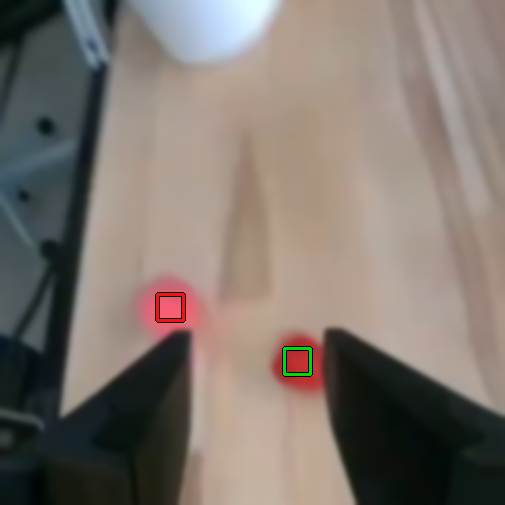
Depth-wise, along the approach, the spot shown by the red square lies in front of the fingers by 133 mm.
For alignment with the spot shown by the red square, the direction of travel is left.
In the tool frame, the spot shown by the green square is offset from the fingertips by 22 mm to the right, 55 mm down and 85 mm forward.
